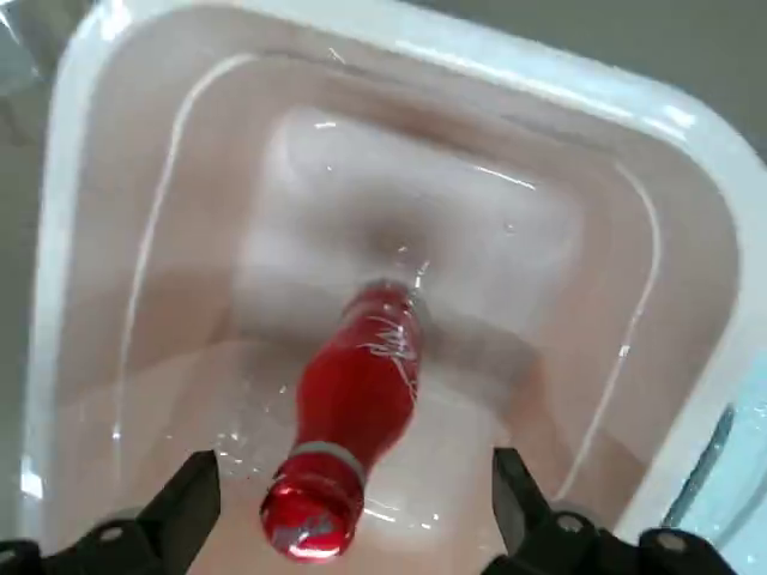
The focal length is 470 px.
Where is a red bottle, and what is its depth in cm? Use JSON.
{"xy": [357, 389], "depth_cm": 17.7}
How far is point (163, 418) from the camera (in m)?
0.27
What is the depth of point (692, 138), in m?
0.13
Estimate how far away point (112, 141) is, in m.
0.16
